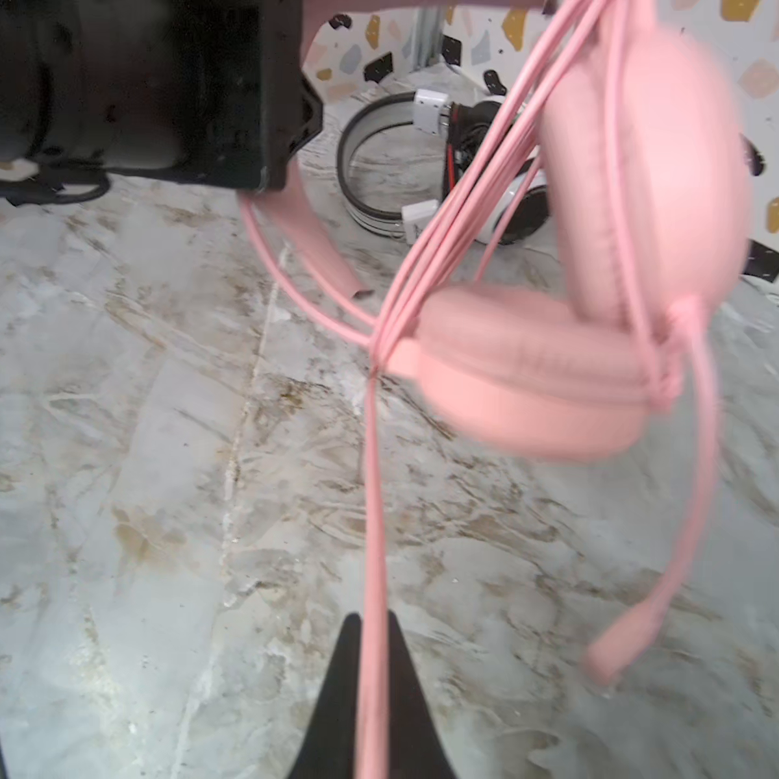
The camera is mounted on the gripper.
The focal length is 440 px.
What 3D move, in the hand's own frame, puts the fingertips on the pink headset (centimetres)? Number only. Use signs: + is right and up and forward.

[6.3, 2.3, 7.1]

